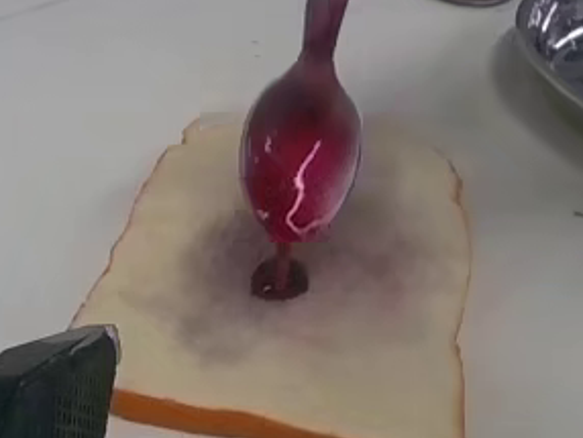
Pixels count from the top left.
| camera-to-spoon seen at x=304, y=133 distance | 19.1 cm. |
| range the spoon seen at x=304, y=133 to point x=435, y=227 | 8.1 cm. |
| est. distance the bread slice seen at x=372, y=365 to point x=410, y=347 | 1.3 cm. |
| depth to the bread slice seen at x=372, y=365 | 21.4 cm. |
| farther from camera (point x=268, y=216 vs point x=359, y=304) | Point x=359, y=304. |
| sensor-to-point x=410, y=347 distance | 22.0 cm. |
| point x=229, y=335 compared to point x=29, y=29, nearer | Point x=229, y=335. |
